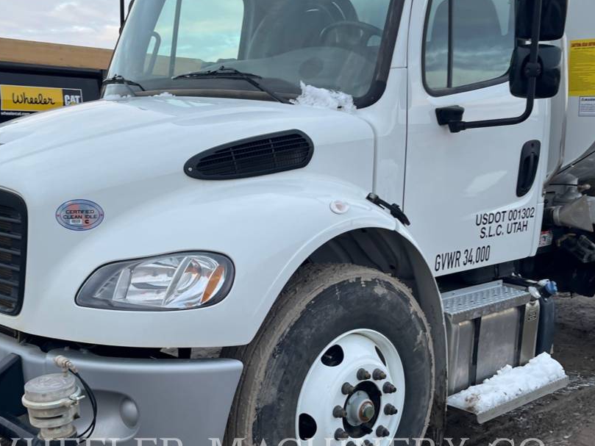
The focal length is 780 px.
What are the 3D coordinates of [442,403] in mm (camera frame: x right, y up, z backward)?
(681, -851, -3691)

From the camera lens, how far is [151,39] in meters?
4.16

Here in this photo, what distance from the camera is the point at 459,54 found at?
12.4 ft

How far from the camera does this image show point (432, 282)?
3527mm

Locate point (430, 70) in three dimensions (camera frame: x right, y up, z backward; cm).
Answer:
(60, 69, -361)

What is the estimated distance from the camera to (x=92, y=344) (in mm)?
2621

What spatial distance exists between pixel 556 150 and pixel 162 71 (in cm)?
234

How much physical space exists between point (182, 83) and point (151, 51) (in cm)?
49

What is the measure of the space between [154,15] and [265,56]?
3.05 feet

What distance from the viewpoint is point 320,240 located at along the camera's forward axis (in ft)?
9.42

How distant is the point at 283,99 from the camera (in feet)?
11.1

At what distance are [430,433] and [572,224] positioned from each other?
6.51 ft

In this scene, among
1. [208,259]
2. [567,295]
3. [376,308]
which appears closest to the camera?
[208,259]

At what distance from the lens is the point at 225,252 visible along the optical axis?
262 cm

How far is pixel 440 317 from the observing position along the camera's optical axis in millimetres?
3571

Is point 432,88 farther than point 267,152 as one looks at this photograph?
Yes

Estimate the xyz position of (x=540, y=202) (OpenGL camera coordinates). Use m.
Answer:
(1.38, 0.11, -4.53)

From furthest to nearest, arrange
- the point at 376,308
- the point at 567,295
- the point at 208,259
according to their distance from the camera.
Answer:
1. the point at 567,295
2. the point at 376,308
3. the point at 208,259

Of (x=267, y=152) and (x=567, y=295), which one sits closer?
(x=267, y=152)

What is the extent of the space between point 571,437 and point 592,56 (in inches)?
85.8

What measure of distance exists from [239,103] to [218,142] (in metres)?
0.51

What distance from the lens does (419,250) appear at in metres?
3.40

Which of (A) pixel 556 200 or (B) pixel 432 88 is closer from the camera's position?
(B) pixel 432 88
